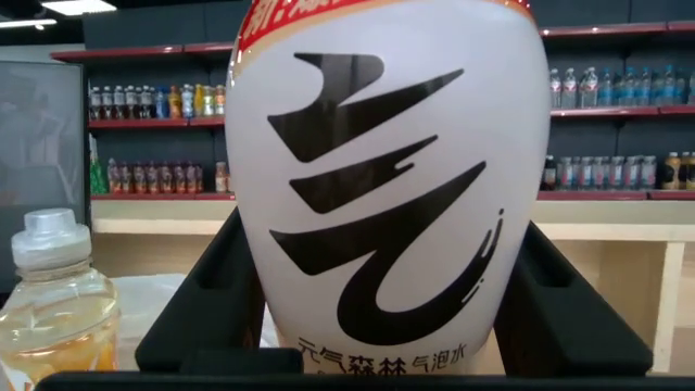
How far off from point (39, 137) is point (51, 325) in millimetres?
322

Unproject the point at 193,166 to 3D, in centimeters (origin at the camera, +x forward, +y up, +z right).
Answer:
(189.7, 15.5, -81.0)

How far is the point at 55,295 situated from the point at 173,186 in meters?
1.826

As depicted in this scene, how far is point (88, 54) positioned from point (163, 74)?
337 mm

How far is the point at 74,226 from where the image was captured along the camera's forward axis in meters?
0.236

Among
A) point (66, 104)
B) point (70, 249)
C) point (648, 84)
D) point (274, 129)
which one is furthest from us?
point (648, 84)

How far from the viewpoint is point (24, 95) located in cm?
41.9

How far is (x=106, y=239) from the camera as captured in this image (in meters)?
0.495

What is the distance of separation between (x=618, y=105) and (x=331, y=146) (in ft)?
7.213

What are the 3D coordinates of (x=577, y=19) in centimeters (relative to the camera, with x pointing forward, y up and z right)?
(177.2, 89.1, 116.8)

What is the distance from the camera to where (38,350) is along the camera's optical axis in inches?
8.50

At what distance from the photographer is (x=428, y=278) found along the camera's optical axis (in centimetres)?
7.0

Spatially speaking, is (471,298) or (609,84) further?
(609,84)

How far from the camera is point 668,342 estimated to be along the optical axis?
1.338 feet

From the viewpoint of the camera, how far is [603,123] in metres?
1.849

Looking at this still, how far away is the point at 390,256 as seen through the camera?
0.067 meters

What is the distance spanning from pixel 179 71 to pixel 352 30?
7.006 ft

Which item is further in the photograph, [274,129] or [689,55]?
[689,55]

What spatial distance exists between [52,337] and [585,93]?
2.151 meters

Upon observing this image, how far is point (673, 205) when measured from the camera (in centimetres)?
47.3

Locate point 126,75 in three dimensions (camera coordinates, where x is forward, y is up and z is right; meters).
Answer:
(1.904, 0.649, -1.180)

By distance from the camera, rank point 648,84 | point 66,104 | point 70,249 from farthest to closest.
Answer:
point 648,84 → point 66,104 → point 70,249

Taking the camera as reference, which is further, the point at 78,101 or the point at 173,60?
the point at 173,60
